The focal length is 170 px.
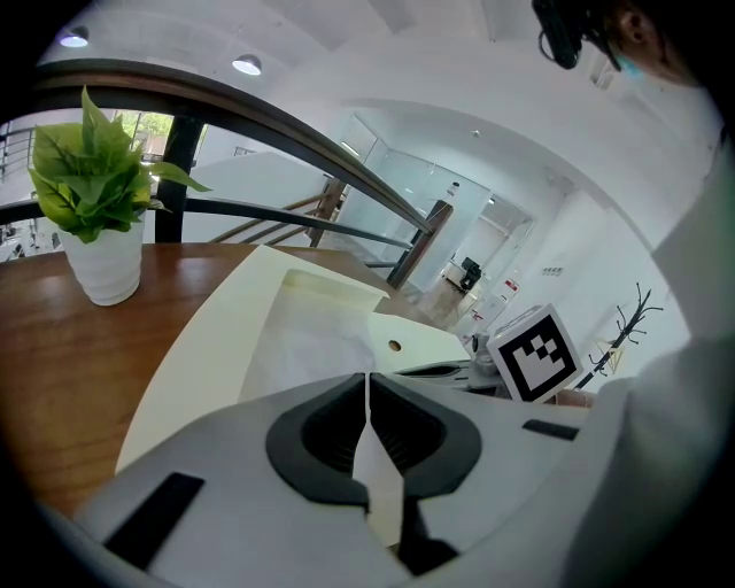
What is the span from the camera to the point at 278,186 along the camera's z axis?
1578 millimetres

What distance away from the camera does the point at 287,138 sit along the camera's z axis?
0.277m

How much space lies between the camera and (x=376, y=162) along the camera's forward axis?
336.4cm

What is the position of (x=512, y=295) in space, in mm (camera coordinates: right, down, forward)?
(2086, 41, 2049)

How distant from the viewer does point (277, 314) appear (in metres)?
0.215

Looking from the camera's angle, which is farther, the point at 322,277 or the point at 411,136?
the point at 411,136

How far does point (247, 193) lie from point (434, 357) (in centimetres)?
202.8

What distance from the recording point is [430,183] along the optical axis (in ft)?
9.843

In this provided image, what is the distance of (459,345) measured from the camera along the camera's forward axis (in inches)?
17.31

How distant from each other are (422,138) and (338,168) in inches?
154.45

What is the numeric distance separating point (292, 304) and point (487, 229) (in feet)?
17.542

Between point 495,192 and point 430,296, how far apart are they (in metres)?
2.339

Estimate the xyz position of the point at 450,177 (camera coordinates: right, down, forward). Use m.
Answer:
(1.617, -2.217, 2.780)

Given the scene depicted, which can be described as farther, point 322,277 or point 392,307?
point 392,307

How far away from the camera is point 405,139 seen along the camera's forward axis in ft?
9.774

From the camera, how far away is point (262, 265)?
203 millimetres

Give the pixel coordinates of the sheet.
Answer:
(380, 481)

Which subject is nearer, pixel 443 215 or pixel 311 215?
pixel 443 215
